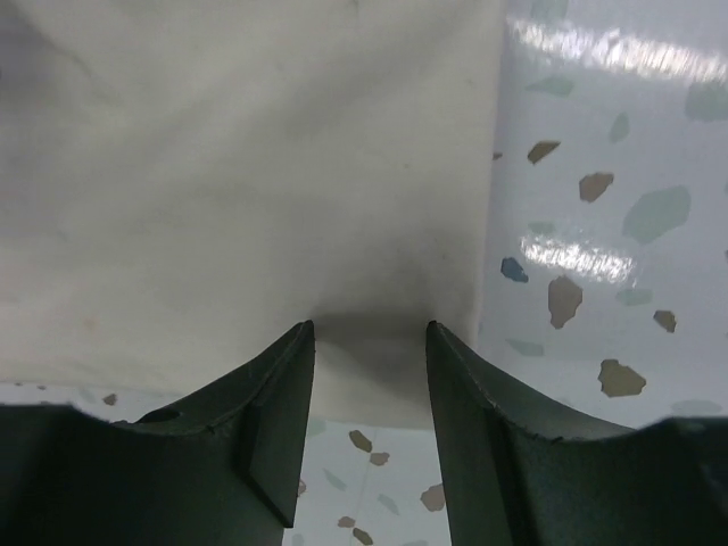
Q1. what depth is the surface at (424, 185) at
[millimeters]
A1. It's 142 millimeters away.

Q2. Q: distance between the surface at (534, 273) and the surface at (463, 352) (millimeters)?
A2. About 60 millimeters, straight-line.

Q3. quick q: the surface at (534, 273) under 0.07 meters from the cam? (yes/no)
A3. no

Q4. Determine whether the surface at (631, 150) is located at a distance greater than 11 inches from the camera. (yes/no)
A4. no

